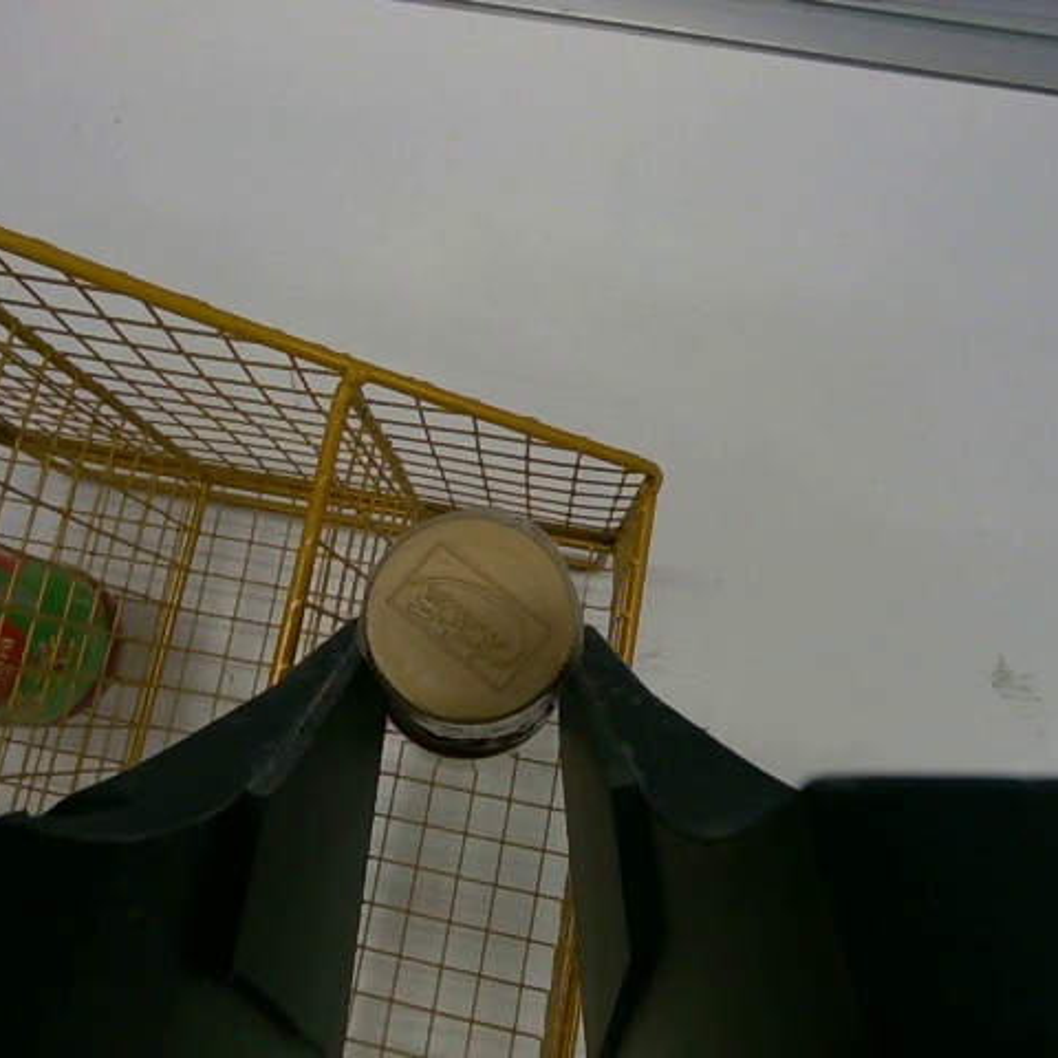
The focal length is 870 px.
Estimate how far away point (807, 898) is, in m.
0.038
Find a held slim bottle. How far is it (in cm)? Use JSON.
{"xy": [468, 624], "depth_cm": 11.9}
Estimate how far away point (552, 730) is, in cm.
31.2
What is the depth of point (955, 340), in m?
0.346
